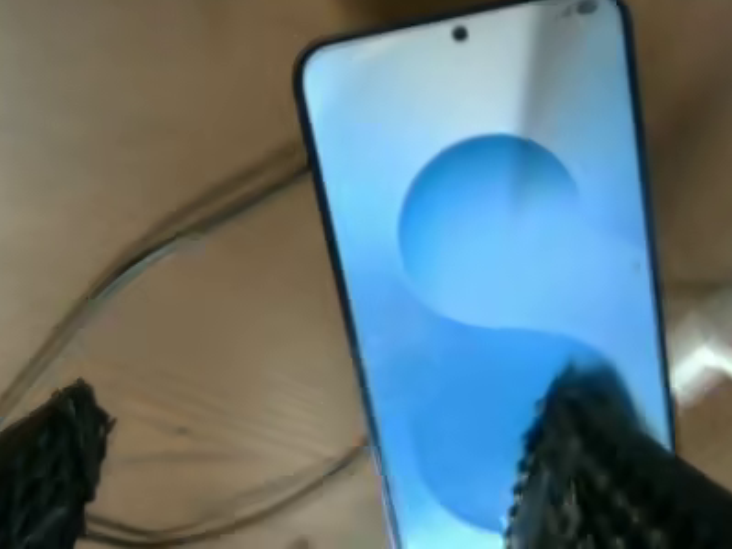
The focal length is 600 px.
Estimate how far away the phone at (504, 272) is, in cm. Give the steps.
Real size ≈ 5.0 cm
Endpoints: (343, 308), (651, 241)
Size in pixels = √((651 - 343)² + (308 - 241)²) = 315 px
Depth = focal length · real size / size in pixels = 600 · 5.0 / 315 = 9.5 cm
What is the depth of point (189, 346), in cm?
24.7
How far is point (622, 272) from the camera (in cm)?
9.5
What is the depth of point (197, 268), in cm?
22.2
